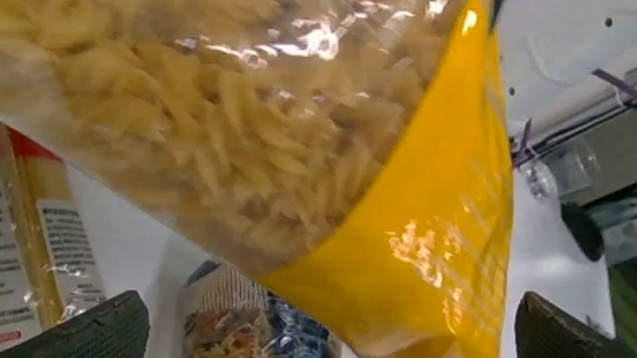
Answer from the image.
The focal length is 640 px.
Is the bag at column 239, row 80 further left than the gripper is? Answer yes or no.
yes
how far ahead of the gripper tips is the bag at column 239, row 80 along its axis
1.4 inches from the fingertips.
